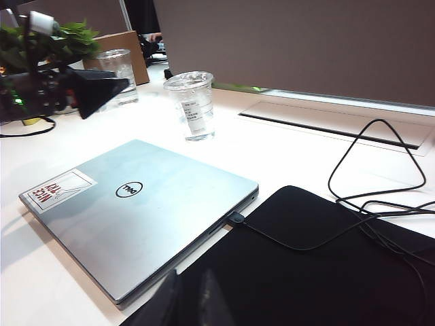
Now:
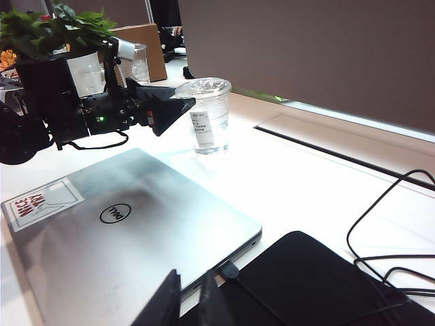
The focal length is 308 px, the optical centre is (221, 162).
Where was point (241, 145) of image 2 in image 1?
[229, 129]
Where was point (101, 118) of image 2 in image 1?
moved
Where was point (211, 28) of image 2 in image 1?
[189, 30]
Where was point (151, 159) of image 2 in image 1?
[151, 146]
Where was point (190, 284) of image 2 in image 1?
[206, 230]
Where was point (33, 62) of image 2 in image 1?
moved
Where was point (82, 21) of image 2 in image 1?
[67, 31]
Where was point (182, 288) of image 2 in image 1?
[200, 233]
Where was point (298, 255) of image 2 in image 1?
[291, 201]
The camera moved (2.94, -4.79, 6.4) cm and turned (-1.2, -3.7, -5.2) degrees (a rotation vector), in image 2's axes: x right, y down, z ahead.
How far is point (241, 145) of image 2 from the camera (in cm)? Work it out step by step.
In image 1: (229, 129)
Lens distortion: small
Without the rotation = (229, 129) rotated by (1.2, 3.7, 5.2) degrees = (252, 124)
Disparity in y = 124 - 145 = -21 px
Pixels from centre = 124 - 162 = -38 px
Depth = (focal length · move down - pixels from centre · move ahead) / disparity = (308 · (-4.79) - (-38) · 6.4) / (-21) = (-1475.32 - (-243.2)) / (-21) = -1232.12 / (-21) = 58.7 cm
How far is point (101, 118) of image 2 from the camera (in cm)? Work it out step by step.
In image 1: it moved, so can't triangulate
Depth ≈ 43.4 cm
